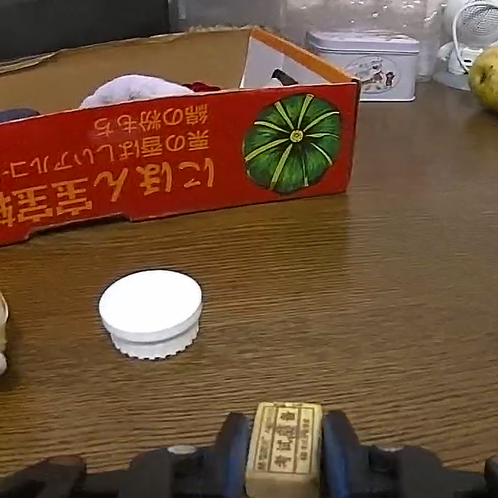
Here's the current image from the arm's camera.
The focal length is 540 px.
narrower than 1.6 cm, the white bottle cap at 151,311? no
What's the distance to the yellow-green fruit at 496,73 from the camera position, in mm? Estimated at 459 mm.
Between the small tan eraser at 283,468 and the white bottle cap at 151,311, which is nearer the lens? The small tan eraser is nearer.
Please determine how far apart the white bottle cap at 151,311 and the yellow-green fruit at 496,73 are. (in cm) The distance is about 42.1 cm.
